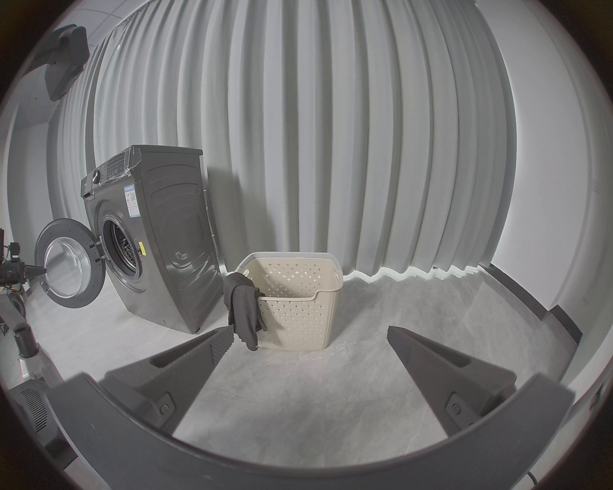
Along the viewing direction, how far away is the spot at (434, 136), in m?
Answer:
~0.727 m
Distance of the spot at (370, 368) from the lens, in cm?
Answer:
~54.0 cm
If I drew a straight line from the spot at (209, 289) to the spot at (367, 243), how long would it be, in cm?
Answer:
~98.6 cm
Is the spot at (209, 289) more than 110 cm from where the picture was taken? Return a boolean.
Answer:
false
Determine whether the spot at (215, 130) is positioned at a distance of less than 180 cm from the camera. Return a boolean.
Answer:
true
